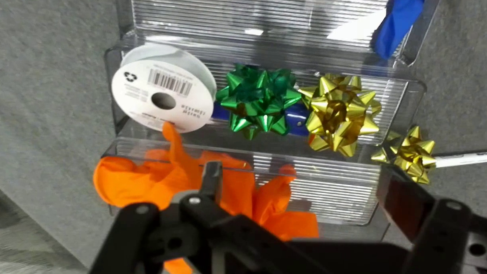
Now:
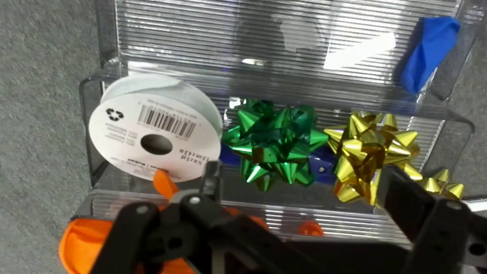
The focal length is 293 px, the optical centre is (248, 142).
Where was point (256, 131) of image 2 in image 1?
[241, 90]
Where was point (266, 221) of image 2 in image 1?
[252, 165]
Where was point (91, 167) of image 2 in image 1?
[115, 121]
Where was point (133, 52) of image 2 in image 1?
[146, 25]
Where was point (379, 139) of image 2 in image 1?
[343, 97]
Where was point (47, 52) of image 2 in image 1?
[77, 27]
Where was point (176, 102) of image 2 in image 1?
[175, 66]
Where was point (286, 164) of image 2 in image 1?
[265, 116]
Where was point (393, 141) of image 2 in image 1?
[353, 99]
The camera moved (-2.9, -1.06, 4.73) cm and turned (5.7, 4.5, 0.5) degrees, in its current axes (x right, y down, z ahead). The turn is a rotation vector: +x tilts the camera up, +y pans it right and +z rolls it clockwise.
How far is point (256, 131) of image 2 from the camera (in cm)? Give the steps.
Same point in image 1: (241, 90)
Lens distortion: small
With the camera's turn undone = (241, 90) rotated by (-5.7, -4.5, -0.5) degrees = (218, 120)
Parallax in x = 218 − 256 = -38 px
Pixels from centre = 218 − 248 = -30 px
Depth = (focal length × move right − pixels from centre × move ahead) / parallax = (293 × (-2.9) − (-30) × 4.73) / (-38) = (-849.7 − (-141.9)) / (-38) = -707.8 / (-38) = 18.6 cm
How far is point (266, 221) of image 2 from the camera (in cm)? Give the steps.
Same point in image 1: (252, 165)
Lens distortion: small
With the camera's turn undone = (252, 165) rotated by (-5.7, -4.5, -0.5) degrees = (229, 195)
Parallax in x = 229 − 266 = -37 px
Pixels from centre = 229 − 248 = -19 px
Depth = (focal length × move right − pixels from centre × move ahead) / parallax = (293 × (-2.9) − (-19) × 4.73) / (-37) = (-849.7 − (-89.87)) / (-37) = -759.83 / (-37) = 20.5 cm
